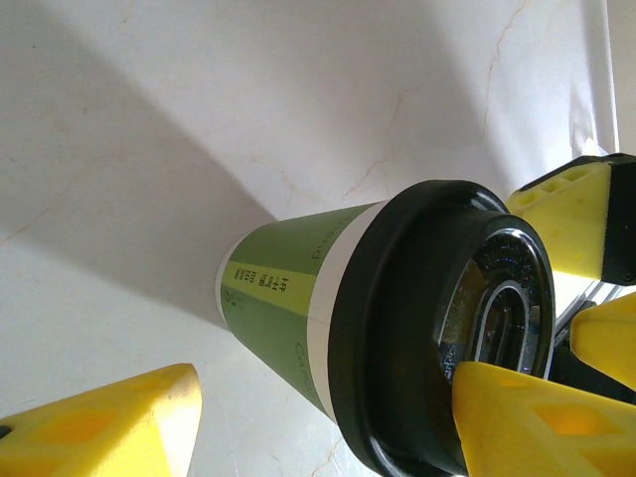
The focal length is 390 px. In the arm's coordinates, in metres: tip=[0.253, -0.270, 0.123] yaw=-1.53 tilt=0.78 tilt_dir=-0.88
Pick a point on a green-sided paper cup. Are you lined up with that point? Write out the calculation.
Green-sided paper cup: pixel (363, 302)
Spot straight below the gripper: (325, 383)
Gap right in the picture ≈ 0.006 m
Gap up in the picture ≈ 0.020 m
Picture right, in the arm's axes = (cos(yaw), sin(yaw)) = (cos(-1.53), sin(-1.53)) = (0.041, -0.999)
Picture up, in the arm's axes = (-sin(yaw), cos(yaw)) = (0.999, 0.041)
Move = gap right × picture right + gap up × picture up = 0.006 × (0.041, -0.999) + 0.020 × (0.999, 0.041) = (0.020, -0.005) m
Target = tip + move = (0.253, -0.270) + (0.020, -0.005) = (0.273, -0.275) m
Length of the move = √(0.020² + (-0.005)²) = 0.021 m
Lined up (within 0.02 m)? 0.021 ≥ 0.02, so no
